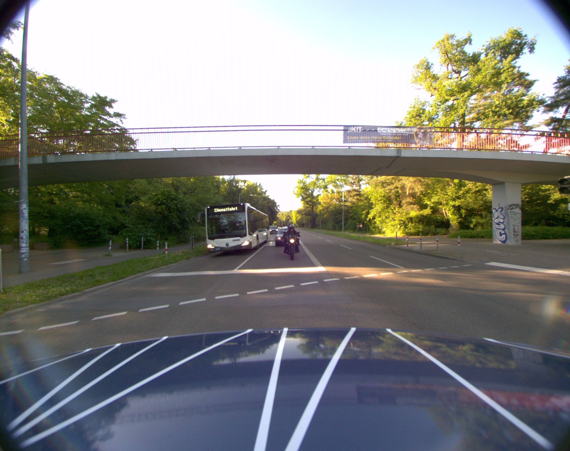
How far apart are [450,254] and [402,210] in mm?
14962

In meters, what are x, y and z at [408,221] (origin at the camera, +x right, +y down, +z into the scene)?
(13.85, -0.70, 22.74)

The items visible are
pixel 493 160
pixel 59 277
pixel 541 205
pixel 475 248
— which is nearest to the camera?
pixel 59 277

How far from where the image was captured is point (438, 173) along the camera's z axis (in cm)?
1247

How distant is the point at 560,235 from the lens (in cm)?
1496

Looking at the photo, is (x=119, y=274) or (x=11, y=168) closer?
(x=119, y=274)

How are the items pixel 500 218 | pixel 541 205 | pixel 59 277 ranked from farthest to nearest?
pixel 541 205, pixel 500 218, pixel 59 277

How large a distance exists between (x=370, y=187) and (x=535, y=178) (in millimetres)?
19501

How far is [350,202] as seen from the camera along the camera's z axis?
41.4 metres

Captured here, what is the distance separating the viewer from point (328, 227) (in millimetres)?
58020

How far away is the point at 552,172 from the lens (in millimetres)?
11691

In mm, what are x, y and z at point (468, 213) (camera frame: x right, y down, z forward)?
(19154, -1499, 21049)

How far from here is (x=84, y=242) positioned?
16.2m

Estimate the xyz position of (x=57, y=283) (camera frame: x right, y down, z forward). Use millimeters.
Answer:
(-7319, 1793, 6402)

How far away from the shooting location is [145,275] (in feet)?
24.8

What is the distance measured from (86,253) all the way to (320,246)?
636 inches

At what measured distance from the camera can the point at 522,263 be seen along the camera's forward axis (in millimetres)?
8210

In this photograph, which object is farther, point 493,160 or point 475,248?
point 475,248

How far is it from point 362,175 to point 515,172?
8.62 m

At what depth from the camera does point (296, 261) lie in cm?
934

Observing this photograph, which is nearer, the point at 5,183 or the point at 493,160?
the point at 493,160

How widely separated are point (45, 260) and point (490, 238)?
30057 millimetres

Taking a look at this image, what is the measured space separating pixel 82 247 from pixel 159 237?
618 centimetres
